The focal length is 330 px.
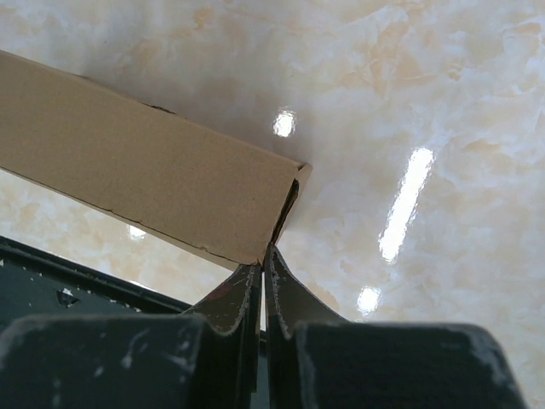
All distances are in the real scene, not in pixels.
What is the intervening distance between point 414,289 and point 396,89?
0.14 metres

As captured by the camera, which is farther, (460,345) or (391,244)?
(391,244)

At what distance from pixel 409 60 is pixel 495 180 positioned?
0.09 m

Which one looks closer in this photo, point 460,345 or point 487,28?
point 460,345

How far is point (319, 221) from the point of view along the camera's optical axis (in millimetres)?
237

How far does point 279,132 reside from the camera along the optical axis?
0.753ft

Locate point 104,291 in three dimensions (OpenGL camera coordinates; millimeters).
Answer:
(-143, -72, -282)

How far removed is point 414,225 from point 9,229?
0.33m

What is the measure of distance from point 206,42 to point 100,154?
0.434ft

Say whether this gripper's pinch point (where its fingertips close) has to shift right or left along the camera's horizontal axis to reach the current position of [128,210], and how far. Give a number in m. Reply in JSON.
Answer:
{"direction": "left", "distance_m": 0.050}

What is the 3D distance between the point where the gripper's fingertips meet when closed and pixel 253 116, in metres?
0.12

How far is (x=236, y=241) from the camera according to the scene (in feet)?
0.40

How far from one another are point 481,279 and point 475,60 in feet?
0.47

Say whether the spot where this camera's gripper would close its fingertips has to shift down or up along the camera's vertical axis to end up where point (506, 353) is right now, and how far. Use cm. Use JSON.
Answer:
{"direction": "down", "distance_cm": 8.3}

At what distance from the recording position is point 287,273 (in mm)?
110

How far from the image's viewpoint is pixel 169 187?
128 millimetres

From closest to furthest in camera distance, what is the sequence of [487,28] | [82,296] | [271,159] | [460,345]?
[460,345] < [271,159] < [487,28] < [82,296]

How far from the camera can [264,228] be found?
0.408 ft

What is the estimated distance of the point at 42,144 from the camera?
0.13 meters

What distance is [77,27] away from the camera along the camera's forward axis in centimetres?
23.9

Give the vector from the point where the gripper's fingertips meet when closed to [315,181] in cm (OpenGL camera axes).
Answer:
(3.4, 3.8, -8.3)

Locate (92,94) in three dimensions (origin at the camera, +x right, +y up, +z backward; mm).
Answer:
(-80, 50, -147)

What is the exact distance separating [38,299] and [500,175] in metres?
0.38

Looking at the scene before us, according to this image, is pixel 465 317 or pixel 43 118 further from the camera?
pixel 465 317

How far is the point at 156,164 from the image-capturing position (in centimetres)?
13.2

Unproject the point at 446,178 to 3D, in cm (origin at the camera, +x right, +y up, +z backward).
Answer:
(11.4, 1.9, -21.7)

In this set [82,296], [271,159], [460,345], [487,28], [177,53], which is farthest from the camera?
[82,296]
